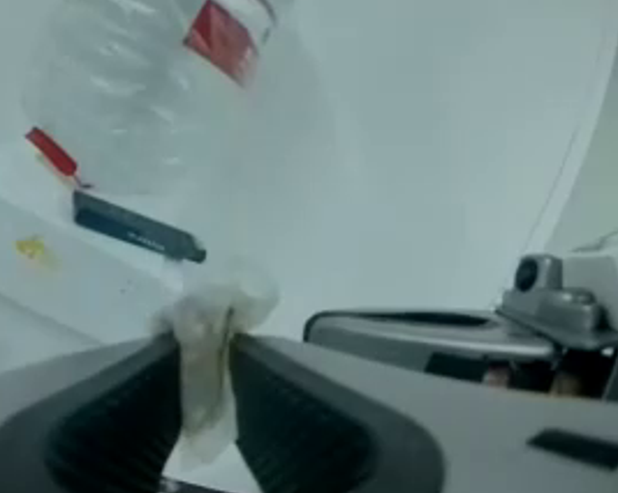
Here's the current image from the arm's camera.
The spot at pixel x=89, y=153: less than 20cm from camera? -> No
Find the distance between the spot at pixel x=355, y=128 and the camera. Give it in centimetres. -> 67.4cm
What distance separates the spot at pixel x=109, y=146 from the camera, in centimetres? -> 31.0cm
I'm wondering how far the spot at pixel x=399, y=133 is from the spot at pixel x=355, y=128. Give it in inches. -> 4.0in
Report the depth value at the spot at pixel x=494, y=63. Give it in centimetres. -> 73.6cm
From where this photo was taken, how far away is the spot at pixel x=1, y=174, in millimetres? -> 269mm
